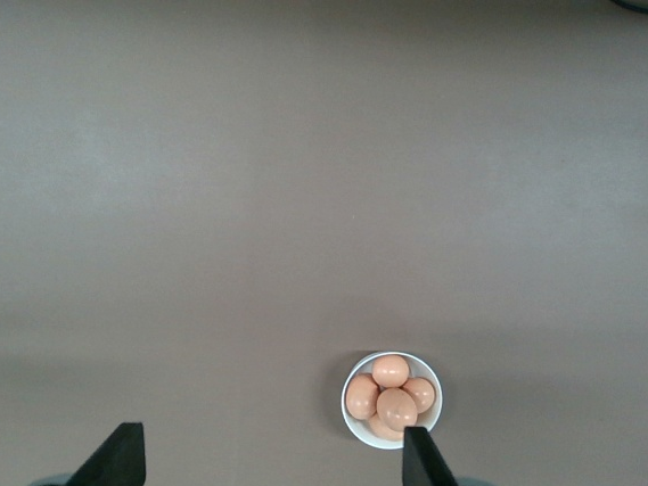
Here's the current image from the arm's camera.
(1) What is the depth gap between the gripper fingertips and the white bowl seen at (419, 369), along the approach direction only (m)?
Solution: ~0.358 m
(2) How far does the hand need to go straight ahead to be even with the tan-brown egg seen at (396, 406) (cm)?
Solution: ~31.0 cm
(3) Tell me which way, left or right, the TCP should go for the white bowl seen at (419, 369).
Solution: right
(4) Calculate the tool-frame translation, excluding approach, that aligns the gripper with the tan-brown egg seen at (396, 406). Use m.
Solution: right 0.114 m / down 0.123 m
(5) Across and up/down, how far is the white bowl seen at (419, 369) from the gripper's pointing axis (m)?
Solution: right 0.151 m / down 0.097 m
